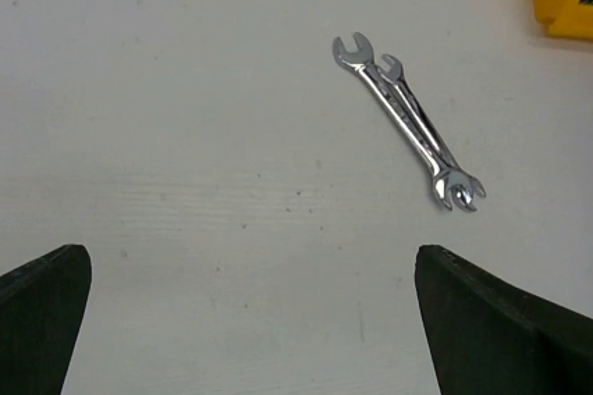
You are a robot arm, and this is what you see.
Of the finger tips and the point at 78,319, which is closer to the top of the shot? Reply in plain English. The finger tips are nearer the top of the shot than the point at 78,319.
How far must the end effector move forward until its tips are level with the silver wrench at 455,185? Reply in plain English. 21cm along the approach axis.
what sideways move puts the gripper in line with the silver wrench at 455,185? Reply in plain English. Roughly 16cm right.
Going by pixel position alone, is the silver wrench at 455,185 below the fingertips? No.
